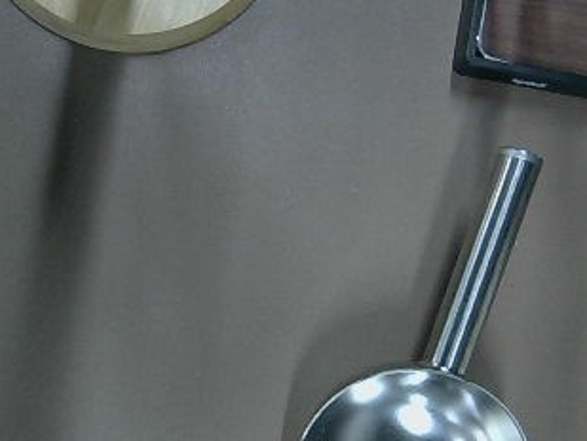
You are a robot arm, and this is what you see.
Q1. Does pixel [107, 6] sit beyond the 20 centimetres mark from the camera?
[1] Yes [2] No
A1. [1] Yes

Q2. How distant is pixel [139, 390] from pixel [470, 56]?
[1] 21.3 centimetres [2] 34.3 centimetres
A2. [1] 21.3 centimetres

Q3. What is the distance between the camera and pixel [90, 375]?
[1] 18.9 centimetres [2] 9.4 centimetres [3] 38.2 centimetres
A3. [3] 38.2 centimetres

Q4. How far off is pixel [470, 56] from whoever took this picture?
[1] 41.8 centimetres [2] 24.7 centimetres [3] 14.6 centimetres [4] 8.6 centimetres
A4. [1] 41.8 centimetres

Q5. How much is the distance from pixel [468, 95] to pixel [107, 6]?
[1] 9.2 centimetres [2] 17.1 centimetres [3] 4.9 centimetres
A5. [2] 17.1 centimetres

